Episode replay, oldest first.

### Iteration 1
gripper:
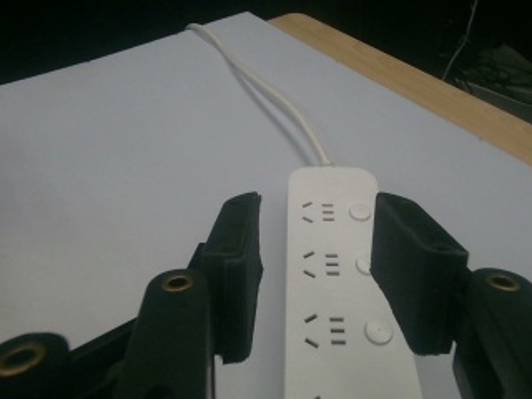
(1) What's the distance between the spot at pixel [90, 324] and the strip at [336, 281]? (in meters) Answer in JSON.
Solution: {"value_m": 0.158}
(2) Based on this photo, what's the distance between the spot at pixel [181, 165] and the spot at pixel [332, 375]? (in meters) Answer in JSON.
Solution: {"value_m": 0.222}

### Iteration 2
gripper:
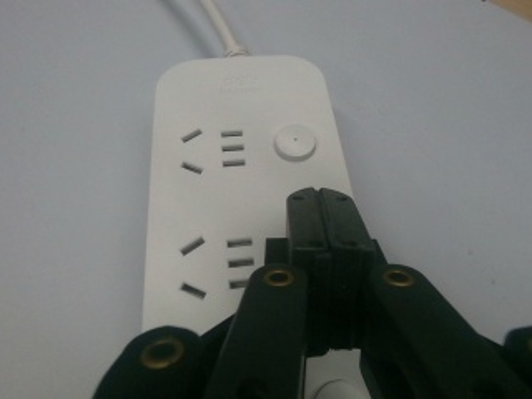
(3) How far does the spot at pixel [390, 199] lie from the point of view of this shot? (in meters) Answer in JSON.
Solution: {"value_m": 0.153}
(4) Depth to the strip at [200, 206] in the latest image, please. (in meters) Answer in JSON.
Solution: {"value_m": 0.114}

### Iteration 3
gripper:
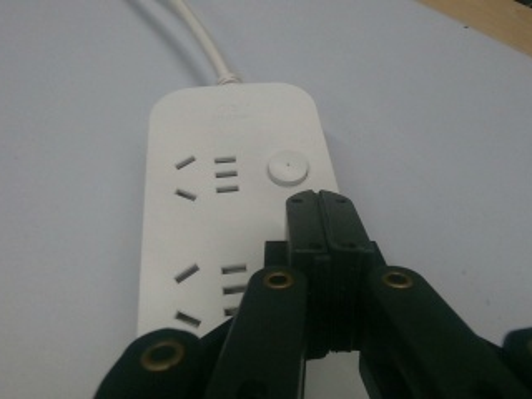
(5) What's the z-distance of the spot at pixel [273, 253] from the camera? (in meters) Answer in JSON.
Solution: {"value_m": 0.089}
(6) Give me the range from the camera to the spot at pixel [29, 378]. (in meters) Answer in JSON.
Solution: {"value_m": 0.121}
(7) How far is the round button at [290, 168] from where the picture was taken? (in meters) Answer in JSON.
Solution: {"value_m": 0.127}
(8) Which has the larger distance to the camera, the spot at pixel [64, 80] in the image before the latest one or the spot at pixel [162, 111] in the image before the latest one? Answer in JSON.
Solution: {"value": "spot at pixel [64, 80] in the image before the latest one"}
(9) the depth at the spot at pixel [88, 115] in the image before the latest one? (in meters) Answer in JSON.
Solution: {"value_m": 0.172}

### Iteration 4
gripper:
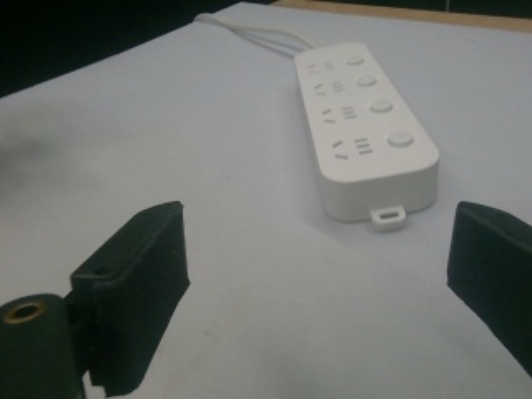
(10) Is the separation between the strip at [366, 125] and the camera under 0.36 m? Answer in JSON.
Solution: {"value": true}
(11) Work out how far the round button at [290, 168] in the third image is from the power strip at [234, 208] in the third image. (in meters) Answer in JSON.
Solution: {"value_m": 0.025}
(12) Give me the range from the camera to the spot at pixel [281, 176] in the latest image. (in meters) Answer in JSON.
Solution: {"value_m": 0.255}
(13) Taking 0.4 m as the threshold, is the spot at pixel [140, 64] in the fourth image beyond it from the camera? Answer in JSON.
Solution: {"value": true}
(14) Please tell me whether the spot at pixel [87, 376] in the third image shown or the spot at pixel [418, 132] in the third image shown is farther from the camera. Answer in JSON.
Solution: {"value": "spot at pixel [418, 132] in the third image shown"}
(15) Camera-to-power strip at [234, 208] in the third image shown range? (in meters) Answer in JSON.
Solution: {"value_m": 0.119}
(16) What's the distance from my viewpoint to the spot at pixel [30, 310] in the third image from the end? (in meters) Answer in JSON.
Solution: {"value_m": 0.130}
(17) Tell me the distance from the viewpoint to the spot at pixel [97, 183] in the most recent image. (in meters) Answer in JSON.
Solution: {"value_m": 0.292}
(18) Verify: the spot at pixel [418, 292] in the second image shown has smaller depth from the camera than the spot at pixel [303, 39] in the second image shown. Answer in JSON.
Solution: {"value": true}
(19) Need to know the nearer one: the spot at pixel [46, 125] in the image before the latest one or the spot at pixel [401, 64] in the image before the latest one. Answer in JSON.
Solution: {"value": "spot at pixel [46, 125] in the image before the latest one"}
